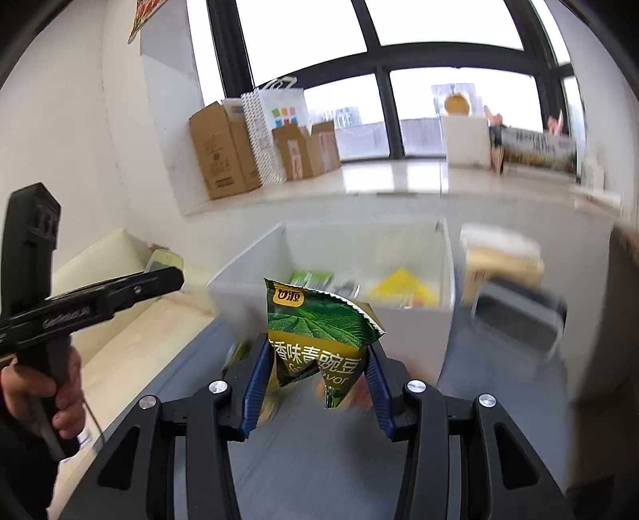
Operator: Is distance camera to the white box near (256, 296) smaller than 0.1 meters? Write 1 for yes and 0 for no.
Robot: 0
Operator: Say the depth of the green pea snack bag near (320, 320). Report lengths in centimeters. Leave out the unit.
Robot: 10.0
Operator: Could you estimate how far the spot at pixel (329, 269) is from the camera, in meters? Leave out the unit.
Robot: 0.457
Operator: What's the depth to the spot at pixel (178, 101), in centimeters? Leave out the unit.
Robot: 71.0
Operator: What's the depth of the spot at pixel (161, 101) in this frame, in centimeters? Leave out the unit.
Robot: 64.2
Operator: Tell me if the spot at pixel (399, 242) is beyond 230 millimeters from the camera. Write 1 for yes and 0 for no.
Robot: 1
